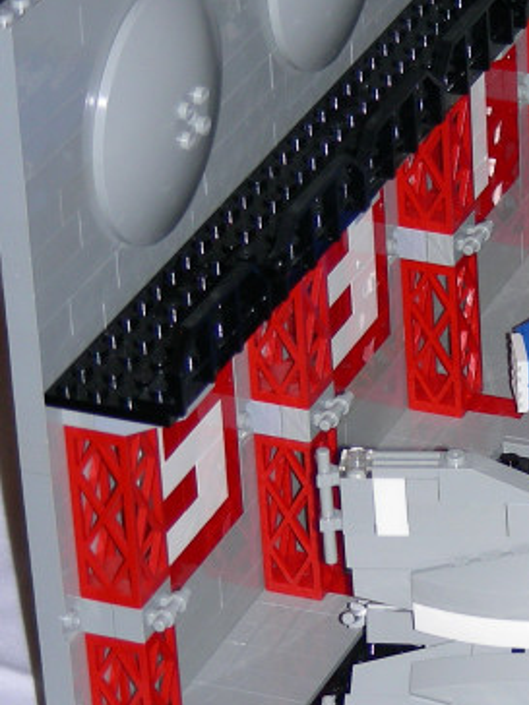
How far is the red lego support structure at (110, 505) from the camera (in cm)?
104.1
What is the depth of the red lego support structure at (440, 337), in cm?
122.7
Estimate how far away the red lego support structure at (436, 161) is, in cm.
119.8
